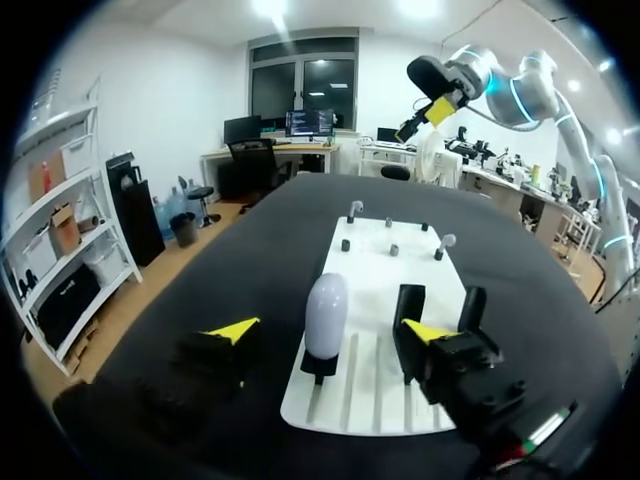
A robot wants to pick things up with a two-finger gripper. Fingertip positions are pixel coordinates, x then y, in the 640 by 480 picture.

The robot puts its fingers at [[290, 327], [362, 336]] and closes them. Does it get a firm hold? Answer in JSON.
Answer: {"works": true}

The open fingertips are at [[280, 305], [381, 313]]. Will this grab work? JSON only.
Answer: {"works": true}

